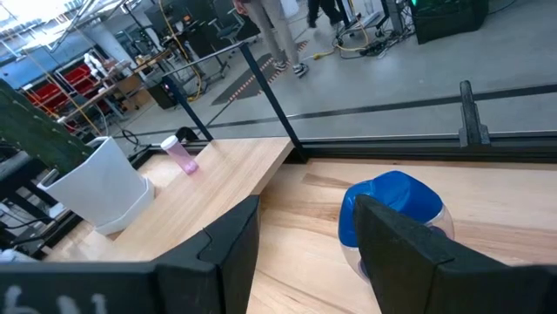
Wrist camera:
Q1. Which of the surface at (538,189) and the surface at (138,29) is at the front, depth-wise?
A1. The surface at (538,189).

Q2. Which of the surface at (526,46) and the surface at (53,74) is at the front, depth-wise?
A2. The surface at (526,46).

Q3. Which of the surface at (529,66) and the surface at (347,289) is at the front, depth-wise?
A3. The surface at (347,289).

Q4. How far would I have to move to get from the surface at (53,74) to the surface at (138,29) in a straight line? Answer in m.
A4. 1.22 m.

